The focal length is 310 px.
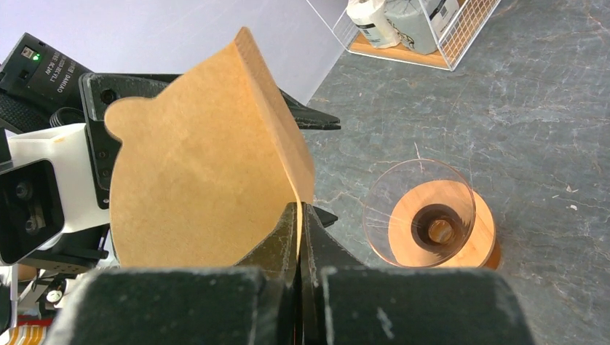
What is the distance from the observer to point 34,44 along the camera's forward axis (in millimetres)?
198

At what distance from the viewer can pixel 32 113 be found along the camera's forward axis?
199mm

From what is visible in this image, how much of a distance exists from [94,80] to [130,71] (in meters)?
0.581

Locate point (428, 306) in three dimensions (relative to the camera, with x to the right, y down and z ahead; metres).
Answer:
(0.013, 0.014, 0.032)

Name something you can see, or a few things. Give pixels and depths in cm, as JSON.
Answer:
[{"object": "dripper", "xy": [433, 223], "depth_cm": 38.4}, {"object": "paper", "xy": [200, 172], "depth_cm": 14.5}]

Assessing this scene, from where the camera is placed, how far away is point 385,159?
61.9 centimetres

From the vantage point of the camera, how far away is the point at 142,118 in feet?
0.486

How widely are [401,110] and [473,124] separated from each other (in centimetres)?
14.7

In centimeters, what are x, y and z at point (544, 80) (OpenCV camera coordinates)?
(37.4, -14.4, 48.6)

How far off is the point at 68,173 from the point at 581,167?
55.6 cm

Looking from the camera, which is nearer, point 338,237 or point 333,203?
point 338,237

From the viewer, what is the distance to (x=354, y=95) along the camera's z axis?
0.741m

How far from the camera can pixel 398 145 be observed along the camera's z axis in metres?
0.612

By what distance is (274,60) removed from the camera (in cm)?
78.5

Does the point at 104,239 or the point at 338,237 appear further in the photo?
the point at 338,237

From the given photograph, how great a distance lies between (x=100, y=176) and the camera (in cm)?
16.9

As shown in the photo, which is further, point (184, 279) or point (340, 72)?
point (340, 72)

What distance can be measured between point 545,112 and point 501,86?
0.277 feet
